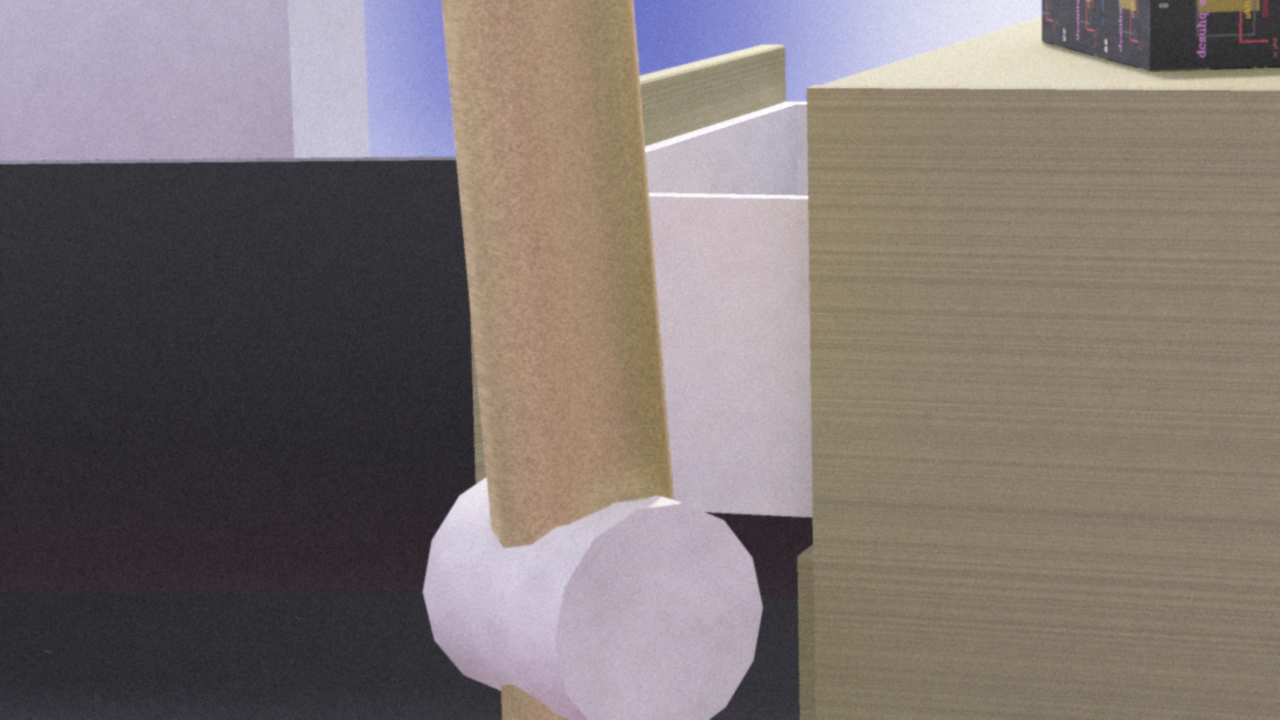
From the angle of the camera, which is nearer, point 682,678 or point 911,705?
point 682,678

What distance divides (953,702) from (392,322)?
0.854m

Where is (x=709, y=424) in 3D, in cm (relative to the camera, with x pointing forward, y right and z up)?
(124.8, 2.6, -2.5)

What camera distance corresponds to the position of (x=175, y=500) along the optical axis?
2.046m

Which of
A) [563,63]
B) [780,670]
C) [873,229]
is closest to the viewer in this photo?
[563,63]

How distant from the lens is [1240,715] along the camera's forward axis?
1.178 metres

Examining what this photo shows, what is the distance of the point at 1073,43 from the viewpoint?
52.90 inches

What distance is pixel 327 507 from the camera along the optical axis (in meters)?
2.035

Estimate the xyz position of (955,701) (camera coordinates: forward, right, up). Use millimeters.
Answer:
(1212, 117, -126)

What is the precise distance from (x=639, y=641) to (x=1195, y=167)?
258 millimetres

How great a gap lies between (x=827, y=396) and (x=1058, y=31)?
0.243m

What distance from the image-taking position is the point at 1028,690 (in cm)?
120.2

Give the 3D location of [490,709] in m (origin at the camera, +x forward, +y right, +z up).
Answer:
(1.638, -0.075, -0.175)

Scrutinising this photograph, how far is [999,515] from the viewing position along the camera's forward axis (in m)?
1.195

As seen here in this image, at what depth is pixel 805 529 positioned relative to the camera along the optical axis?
1.998m

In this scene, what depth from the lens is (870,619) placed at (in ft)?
3.995

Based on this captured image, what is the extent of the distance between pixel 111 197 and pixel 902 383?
3.048ft

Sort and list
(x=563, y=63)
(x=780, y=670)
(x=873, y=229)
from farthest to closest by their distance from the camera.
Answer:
(x=780, y=670), (x=873, y=229), (x=563, y=63)

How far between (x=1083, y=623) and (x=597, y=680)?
0.197 metres

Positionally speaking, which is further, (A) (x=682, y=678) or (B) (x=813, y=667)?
(B) (x=813, y=667)

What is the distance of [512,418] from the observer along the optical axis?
3.655 feet

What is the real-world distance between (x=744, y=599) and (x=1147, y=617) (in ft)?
0.512
